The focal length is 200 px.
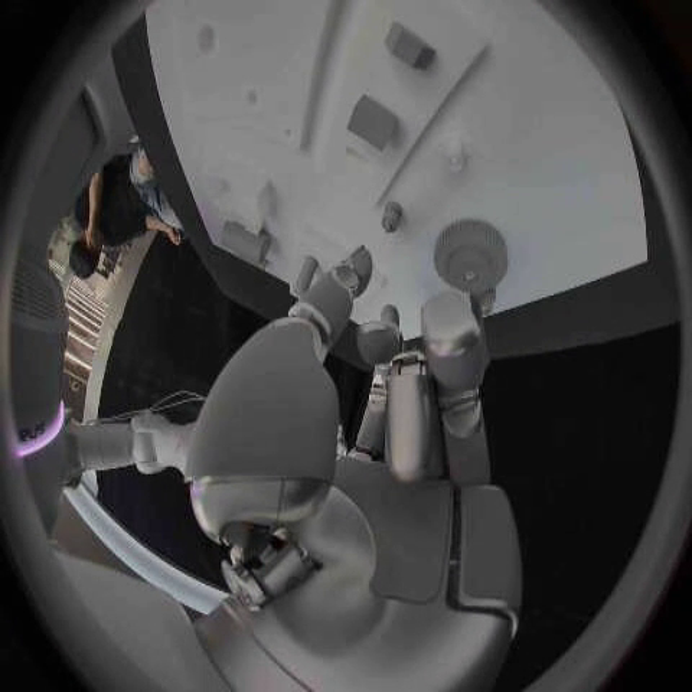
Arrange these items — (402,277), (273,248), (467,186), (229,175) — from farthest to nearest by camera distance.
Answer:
(273,248) → (402,277) → (229,175) → (467,186)

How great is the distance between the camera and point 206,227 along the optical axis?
238 mm

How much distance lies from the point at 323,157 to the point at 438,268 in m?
0.117

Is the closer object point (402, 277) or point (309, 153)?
point (309, 153)

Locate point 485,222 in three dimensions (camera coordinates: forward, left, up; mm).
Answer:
(110, -99, 72)

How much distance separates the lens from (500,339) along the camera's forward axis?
0.746 ft

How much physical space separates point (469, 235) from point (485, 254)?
19 mm

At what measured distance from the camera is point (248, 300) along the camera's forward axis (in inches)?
20.03

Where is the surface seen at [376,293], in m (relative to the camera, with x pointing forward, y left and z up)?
(0.240, -0.035, 0.054)

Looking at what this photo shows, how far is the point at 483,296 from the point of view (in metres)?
0.150

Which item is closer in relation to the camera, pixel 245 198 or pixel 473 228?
pixel 473 228

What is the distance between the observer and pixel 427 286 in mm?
200

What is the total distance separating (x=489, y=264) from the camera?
0.124 meters

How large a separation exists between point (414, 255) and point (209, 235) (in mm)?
321

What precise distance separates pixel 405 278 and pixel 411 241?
0.051 meters

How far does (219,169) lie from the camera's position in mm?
127

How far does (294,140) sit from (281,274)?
0.679 ft

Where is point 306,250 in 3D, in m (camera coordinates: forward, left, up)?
(0.199, 0.046, 0.084)

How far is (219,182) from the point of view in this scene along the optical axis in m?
0.135

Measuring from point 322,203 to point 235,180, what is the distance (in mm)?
84

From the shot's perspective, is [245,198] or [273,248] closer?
[245,198]

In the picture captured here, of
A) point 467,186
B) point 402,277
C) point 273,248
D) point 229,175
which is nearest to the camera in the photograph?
point 467,186

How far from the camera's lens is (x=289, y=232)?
0.667 ft
